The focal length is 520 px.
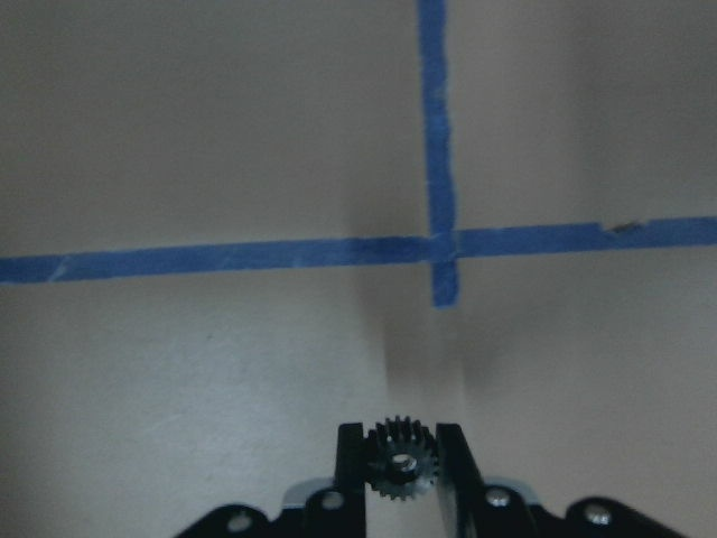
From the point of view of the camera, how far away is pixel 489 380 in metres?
0.189

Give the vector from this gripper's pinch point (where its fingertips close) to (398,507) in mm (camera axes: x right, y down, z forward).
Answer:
(2, 31, 35)

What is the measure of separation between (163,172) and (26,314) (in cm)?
7.4

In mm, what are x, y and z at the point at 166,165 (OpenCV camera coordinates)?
(-69, -37, 184)

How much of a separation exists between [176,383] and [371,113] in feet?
0.396

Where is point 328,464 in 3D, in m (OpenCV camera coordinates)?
(-0.012, 0.073, 0.194)

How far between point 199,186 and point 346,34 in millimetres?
73

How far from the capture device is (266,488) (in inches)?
7.72

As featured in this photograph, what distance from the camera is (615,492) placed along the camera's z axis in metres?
0.192

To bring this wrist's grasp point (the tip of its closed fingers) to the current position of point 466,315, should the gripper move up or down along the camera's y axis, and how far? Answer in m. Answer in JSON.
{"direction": "up", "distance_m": 0.041}

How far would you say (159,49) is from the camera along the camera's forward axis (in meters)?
0.180

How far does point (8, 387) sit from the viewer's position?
0.640 ft

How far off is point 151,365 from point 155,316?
0.019 metres

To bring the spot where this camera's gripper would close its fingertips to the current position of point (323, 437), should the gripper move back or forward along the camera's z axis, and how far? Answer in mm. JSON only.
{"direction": "forward", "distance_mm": 33}

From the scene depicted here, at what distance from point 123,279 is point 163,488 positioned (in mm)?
81

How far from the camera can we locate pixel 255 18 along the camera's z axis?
178 millimetres

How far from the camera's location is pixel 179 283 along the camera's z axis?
18.9 centimetres

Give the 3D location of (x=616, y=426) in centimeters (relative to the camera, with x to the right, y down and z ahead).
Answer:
(9.3, 5.7, 18.9)

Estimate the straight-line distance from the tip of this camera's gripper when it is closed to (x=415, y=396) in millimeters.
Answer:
33

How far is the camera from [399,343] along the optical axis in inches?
7.42

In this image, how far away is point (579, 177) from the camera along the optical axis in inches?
7.09
